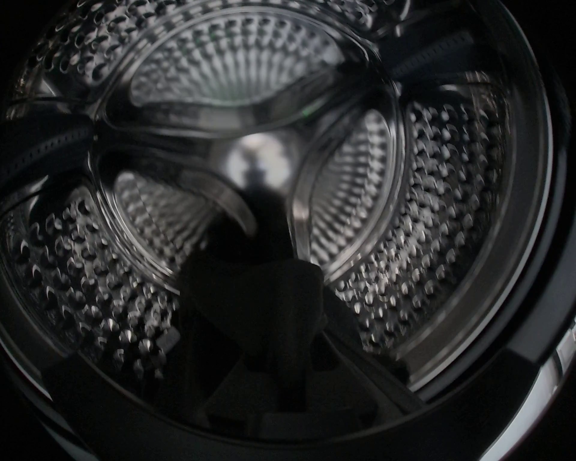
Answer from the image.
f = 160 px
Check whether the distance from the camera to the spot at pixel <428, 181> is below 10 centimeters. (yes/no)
No.
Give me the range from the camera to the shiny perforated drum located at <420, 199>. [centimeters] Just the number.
21.4
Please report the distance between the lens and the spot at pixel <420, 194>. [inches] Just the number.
8.4
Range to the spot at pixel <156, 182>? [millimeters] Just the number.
154
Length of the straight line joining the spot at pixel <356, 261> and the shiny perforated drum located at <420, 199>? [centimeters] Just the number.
16.8
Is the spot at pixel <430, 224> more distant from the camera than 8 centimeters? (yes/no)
Yes.
